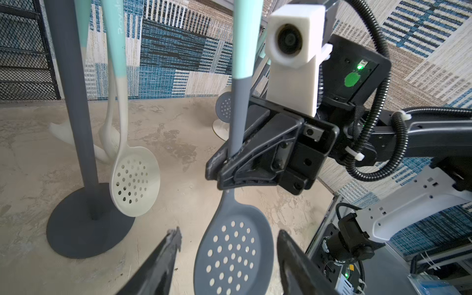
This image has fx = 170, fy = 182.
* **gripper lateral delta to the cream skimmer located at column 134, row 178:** left 6.0 in
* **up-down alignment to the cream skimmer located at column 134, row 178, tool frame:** down 3.2 in
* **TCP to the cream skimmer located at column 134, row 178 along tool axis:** 6.0 in
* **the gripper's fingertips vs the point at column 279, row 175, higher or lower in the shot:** lower
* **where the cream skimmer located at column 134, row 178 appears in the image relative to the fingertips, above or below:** above
